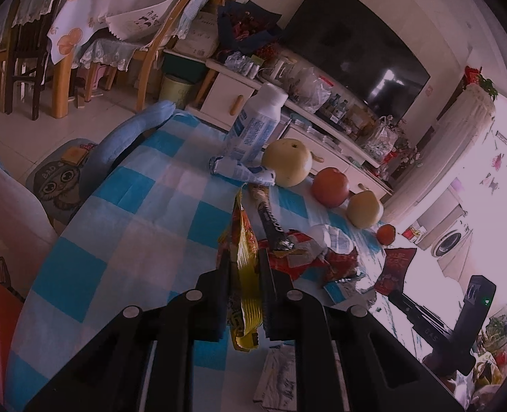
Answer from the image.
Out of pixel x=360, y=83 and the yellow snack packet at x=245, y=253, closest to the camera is the yellow snack packet at x=245, y=253.
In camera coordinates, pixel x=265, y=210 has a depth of 10 in.
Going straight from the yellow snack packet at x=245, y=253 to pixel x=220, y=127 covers 51 in.
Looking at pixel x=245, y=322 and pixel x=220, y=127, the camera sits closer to pixel x=245, y=322.
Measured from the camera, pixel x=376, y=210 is 15 in away.
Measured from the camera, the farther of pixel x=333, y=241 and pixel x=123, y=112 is pixel x=123, y=112.
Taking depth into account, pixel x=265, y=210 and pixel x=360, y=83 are 63 in apart.
